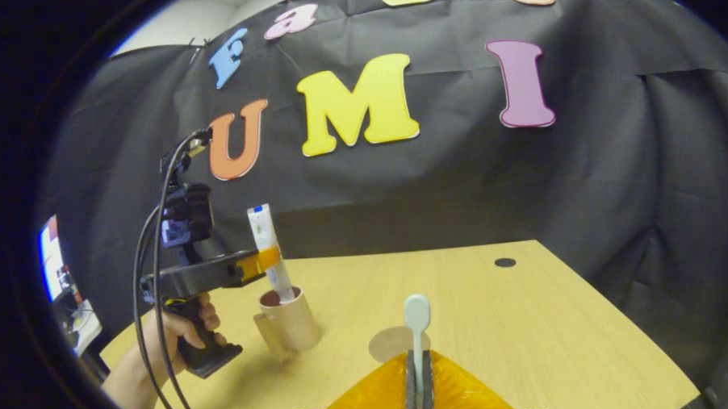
The camera depth at the spot at pixel (547, 395) is 151 mm.
In this photo, of the spot at pixel (456, 302) and the spot at pixel (366, 405), the more distant one is the spot at pixel (456, 302).
Measured from the camera, the spot at pixel (317, 206) is 788 mm away.
The depth of the spot at pixel (277, 92) is 811 mm.
Of the spot at pixel (566, 114) and the spot at pixel (522, 327), the one sitting further away is the spot at pixel (566, 114).
The vector from the spot at pixel (522, 327) to the spot at pixel (566, 114) has a length of 603 mm.
